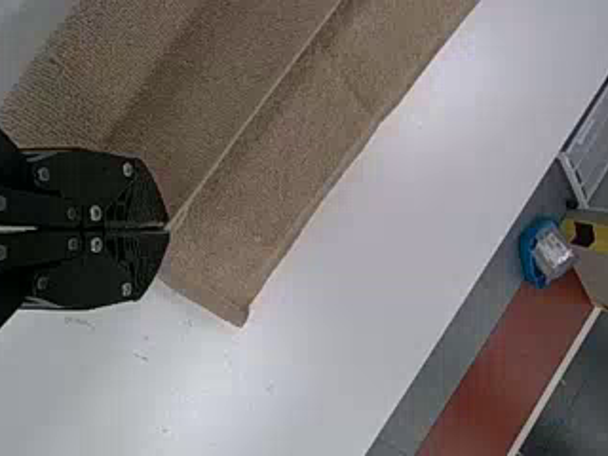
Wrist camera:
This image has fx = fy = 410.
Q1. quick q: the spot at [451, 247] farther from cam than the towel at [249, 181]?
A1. Yes

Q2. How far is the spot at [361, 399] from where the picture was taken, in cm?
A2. Its depth is about 40.1 cm.

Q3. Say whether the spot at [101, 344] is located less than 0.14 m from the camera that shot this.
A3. No

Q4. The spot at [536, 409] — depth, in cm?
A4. The spot at [536, 409] sits about 243.1 cm away.

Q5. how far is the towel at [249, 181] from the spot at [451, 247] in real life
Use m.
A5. I get 0.237 m.

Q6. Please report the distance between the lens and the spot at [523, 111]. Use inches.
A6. Depth: 17.0 in.

